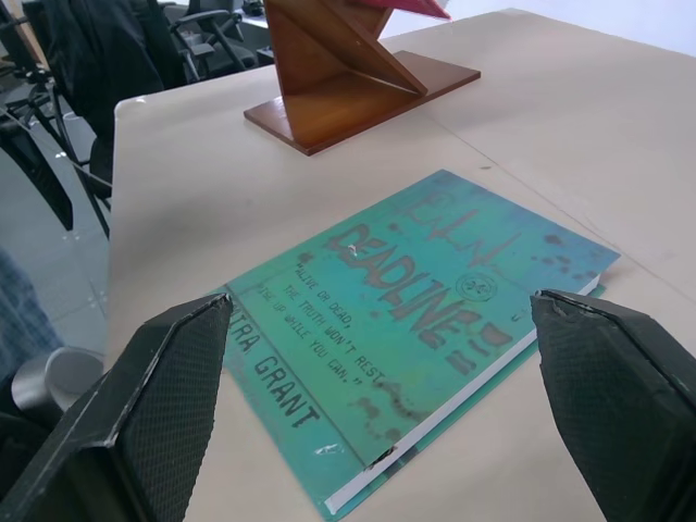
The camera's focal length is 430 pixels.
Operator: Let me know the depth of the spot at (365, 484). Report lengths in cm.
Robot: About 20.3cm from the camera.
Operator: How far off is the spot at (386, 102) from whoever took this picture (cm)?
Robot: 52.8cm or so.
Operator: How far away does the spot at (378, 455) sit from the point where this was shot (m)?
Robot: It's 0.194m away.
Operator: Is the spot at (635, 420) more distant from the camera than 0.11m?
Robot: No
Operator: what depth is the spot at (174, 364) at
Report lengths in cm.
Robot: 7.1cm, roughly.
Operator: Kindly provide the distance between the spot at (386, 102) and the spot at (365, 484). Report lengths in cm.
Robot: The distance is about 44.6cm.
